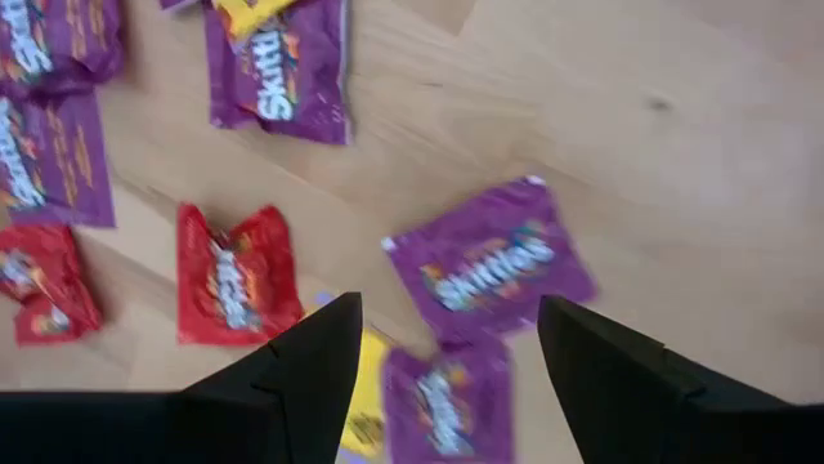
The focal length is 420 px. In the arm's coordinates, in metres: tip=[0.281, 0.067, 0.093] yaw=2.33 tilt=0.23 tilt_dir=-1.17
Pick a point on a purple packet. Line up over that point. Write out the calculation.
Purple packet: at (489, 275)
Going straight down, the gripper lands at: (477, 220)
Offset right in the picture ≈ 0.007 m
Offset up in the picture ≈ -0.026 m
Picture right, in the arm's axes = (cos(yaw), sin(yaw)) = (cos(2.33), sin(2.33)) = (-0.688, 0.725)
Picture up, in the arm's axes = (-sin(yaw), cos(yaw)) = (-0.725, -0.688)
Move = offset right × picture right + offset up × picture up = 0.007 × (-0.688, 0.725) + (-0.026) × (-0.725, -0.688) = (0.014, 0.023) m
New position = tip + move = (0.281, 0.067) + (0.014, 0.023) = (0.295, 0.090) m
Length of the move = √(0.014² + 0.023²) = 0.027 m
Lined up before the move (within 0.02 m)? 0.027 ≥ 0.02, so no
